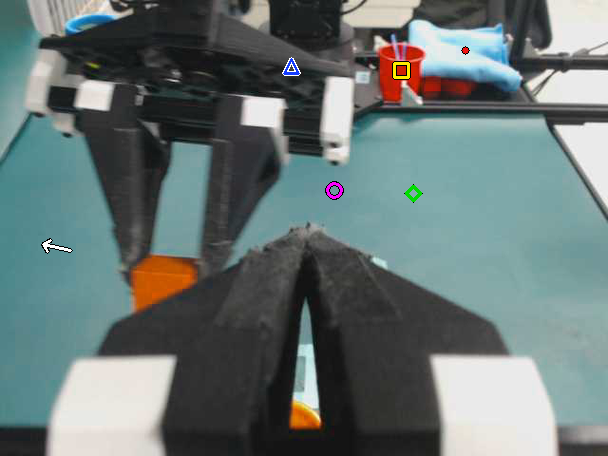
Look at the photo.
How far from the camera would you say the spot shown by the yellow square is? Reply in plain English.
From where the picture was taken, the spot shown by the yellow square is about 30.1 inches away.
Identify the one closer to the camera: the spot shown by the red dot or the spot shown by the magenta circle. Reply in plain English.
Of the spot shown by the red dot and the spot shown by the magenta circle, the one in front from the camera's view is the spot shown by the magenta circle.
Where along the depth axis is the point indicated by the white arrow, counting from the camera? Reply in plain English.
Looking through the camera, the point indicated by the white arrow is about 21.3 inches away.
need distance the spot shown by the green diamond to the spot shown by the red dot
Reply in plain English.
The spot shown by the green diamond and the spot shown by the red dot sit about 12.7 inches from each other.
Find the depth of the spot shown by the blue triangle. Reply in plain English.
The scene depth at the spot shown by the blue triangle is 9.0 inches.
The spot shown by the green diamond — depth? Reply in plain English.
From where the picture was taken, the spot shown by the green diamond is about 24.0 inches away.
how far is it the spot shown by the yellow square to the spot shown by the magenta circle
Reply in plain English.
The actual distance between the spot shown by the yellow square and the spot shown by the magenta circle is close to 9.5 inches.
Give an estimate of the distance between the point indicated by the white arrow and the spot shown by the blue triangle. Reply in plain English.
The vector from the point indicated by the white arrow to the spot shown by the blue triangle has a length of 15.4 inches.
